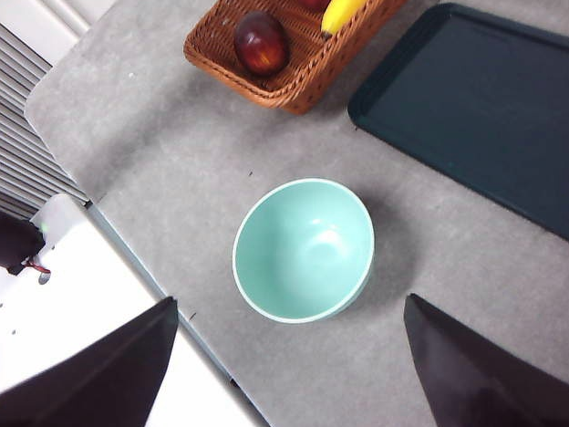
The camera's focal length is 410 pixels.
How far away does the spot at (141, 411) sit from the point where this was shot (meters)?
0.101 meters.
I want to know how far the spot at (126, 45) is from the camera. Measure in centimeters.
Looks like 64.6 centimeters.
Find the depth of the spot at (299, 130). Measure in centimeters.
Depth: 44.3 centimeters.
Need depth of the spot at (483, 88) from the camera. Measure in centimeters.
Close to 37.3 centimeters.
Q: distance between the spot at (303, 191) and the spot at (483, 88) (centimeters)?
They're about 19.4 centimeters apart.
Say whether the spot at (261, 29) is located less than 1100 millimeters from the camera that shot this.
yes
